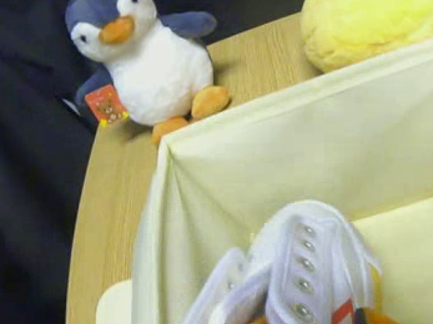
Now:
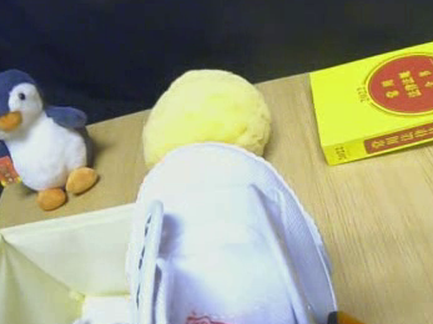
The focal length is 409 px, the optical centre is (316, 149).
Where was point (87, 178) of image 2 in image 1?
[219, 99]
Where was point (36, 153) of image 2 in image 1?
[153, 72]
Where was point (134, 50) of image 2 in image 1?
out of view
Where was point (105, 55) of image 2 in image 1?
out of view
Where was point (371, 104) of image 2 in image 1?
out of view
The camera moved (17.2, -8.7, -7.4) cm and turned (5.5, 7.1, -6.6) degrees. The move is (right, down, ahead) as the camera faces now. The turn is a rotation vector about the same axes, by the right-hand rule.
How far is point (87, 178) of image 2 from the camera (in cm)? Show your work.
Match in image 1: (219, 99)
Lens distortion: too large to triangulate
Estimated depth: about 51.8 cm
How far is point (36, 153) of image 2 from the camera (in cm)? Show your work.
Match in image 1: (153, 72)
Lens distortion: too large to triangulate
Estimated depth: about 47.2 cm
